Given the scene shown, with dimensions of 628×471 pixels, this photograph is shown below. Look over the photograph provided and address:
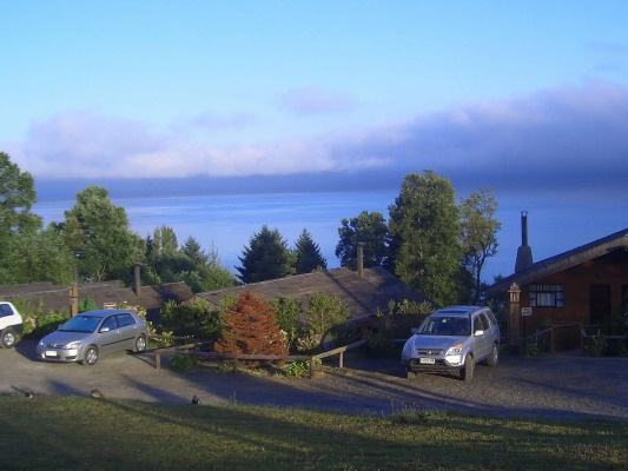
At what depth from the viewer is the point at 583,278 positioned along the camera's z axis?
84.6 ft

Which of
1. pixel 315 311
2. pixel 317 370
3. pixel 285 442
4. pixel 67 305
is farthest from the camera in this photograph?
pixel 67 305

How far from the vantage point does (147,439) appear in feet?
31.1

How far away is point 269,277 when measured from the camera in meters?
58.9

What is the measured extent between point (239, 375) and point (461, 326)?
6330 mm

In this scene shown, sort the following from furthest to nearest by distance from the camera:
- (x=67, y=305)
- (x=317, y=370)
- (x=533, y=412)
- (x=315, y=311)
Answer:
(x=67, y=305)
(x=315, y=311)
(x=317, y=370)
(x=533, y=412)

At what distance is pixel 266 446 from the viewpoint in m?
8.89

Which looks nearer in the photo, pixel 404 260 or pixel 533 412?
pixel 533 412

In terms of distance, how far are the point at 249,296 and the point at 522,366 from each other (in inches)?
314

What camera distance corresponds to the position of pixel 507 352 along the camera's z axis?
20994mm

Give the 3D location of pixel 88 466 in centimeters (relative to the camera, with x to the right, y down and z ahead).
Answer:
(-246, 253, 763)

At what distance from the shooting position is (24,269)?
41249 millimetres

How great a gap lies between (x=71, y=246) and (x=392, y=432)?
157 ft

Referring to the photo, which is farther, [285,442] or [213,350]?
[213,350]

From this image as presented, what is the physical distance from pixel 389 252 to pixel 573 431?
51.3 m

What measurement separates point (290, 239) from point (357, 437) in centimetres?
5788

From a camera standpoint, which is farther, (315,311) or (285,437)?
(315,311)

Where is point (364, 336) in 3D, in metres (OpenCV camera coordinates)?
(1.86, 3.70, 25.40)

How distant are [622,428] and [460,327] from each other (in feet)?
23.6

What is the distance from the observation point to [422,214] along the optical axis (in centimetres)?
5158

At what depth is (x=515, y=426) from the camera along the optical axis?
10.5 metres

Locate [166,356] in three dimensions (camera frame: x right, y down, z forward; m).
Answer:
(-4.69, 3.85, 22.16)

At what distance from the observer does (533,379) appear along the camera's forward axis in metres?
16.6
